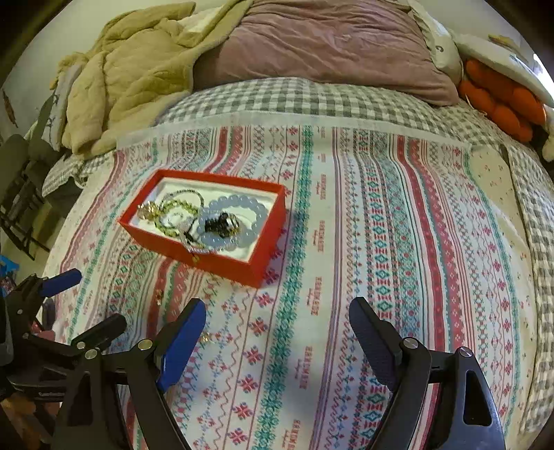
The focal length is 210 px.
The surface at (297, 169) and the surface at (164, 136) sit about 284 mm from each other.
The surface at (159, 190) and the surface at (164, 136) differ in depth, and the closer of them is the surface at (159, 190).
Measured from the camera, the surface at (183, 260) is 217 mm away.
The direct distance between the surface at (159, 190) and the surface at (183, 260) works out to 106 mm.
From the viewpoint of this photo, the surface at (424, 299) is 175 mm away.
